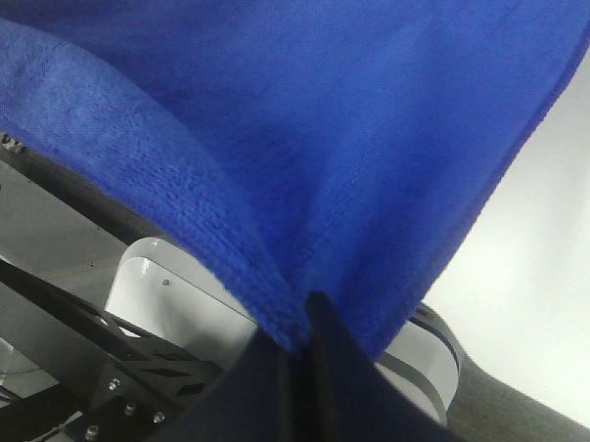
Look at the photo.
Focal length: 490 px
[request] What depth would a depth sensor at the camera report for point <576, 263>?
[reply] From the viewpoint of this photo, point <576, 263> is 32.4 cm away.
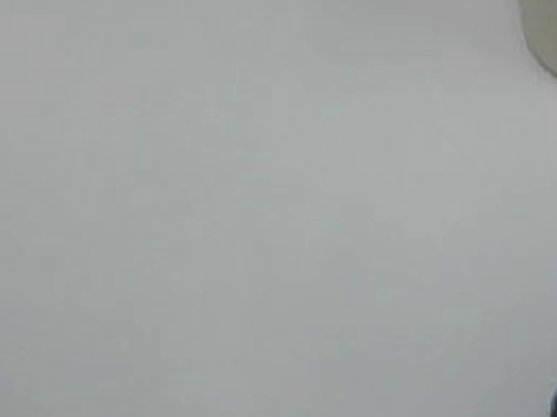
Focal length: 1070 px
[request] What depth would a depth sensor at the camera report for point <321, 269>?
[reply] From the viewpoint of this photo, point <321, 269> is 37.9 cm away.
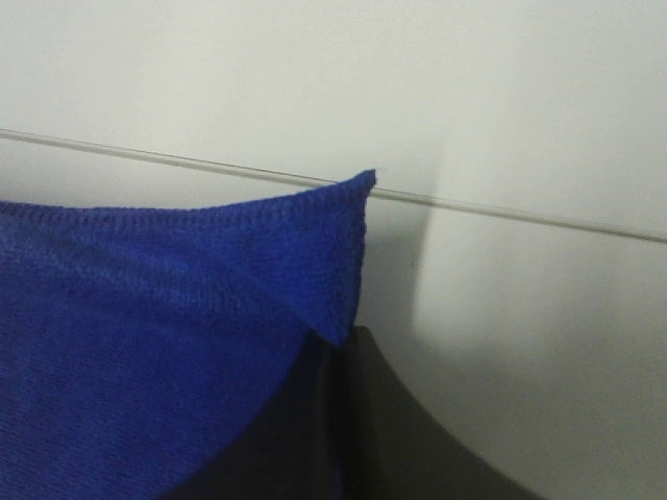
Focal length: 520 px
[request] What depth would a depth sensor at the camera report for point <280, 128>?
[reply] From the viewpoint of this photo, point <280, 128> is 17.3 cm away.
